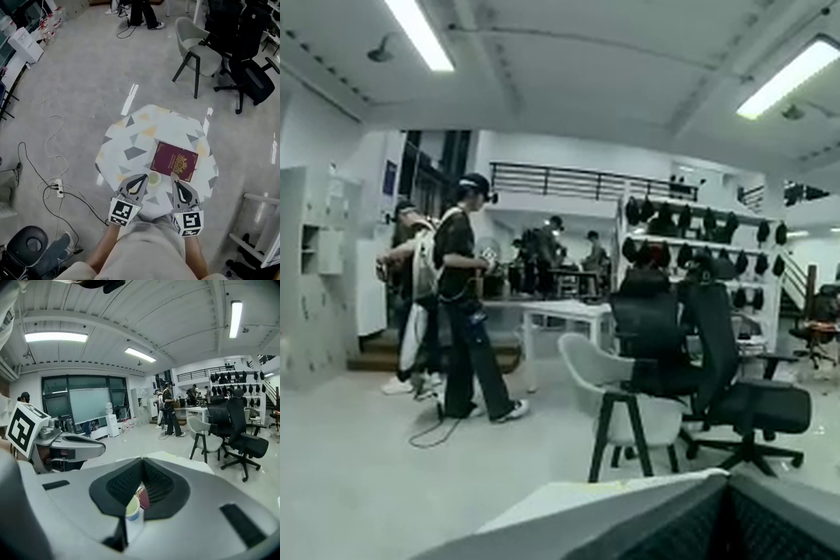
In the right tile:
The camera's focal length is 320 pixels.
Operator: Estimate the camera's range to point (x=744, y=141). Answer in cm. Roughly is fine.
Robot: 339 cm
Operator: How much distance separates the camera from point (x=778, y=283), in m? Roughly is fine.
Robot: 3.10 m
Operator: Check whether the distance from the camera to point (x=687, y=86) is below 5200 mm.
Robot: Yep
